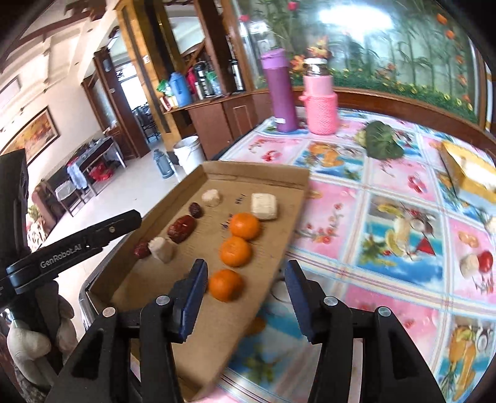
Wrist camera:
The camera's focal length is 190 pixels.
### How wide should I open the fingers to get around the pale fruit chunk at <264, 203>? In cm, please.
About 3.1 centimeters.

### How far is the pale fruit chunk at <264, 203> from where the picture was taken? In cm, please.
About 23.0 centimeters.

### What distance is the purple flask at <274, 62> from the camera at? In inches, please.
About 12.9 inches.

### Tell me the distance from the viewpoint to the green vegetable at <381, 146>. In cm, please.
About 28.1 centimeters.

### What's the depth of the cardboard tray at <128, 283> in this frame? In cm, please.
About 22.1 centimeters.

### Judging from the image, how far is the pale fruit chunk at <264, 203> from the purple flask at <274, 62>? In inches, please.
About 13.8 inches.

